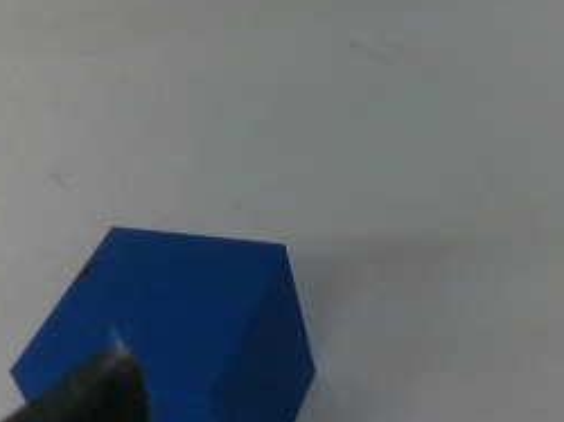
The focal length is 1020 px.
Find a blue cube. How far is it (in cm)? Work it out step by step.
Pixel: (181, 294)
Endpoints: (54, 309), (295, 409)
Size in the image = sqrt((295 - 54)**2 + (409 - 309)**2) = 261 px
Real size ~ 6.7 cm
Distance = focal length * real size / size in the image = 1020 * 6.7 / 261 = 26.2 cm
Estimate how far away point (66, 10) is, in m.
0.479
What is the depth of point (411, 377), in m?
0.280
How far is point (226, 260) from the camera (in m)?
0.252
